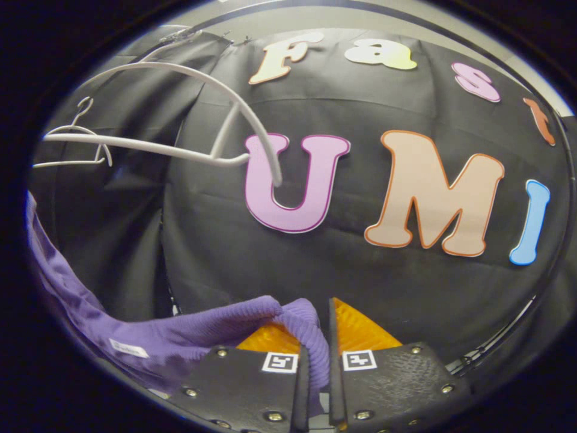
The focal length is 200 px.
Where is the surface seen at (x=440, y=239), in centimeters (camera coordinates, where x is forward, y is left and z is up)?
(34.2, -35.0, -5.9)

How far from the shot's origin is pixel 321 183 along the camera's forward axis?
0.428m

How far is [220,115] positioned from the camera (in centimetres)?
52.4

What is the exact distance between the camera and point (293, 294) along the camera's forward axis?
1.495ft

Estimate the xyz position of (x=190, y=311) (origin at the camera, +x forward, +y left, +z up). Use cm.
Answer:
(59.3, 39.8, -40.8)

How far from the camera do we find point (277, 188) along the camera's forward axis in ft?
1.542

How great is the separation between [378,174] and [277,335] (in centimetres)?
39.4

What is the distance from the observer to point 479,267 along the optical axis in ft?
0.984

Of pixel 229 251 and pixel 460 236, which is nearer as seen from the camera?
pixel 460 236

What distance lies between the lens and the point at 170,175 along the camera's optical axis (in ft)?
1.898

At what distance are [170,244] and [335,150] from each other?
0.625 m

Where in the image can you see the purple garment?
(129, 337)

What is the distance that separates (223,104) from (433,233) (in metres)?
0.753

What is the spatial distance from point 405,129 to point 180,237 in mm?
732

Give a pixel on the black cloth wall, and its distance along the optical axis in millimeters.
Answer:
[351,276], 411 millimeters

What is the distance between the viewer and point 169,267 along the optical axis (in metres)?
0.603

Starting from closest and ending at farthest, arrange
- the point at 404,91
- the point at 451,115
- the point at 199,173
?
the point at 451,115 → the point at 404,91 → the point at 199,173

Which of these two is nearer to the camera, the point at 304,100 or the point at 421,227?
the point at 421,227

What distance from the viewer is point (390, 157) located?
0.357 metres
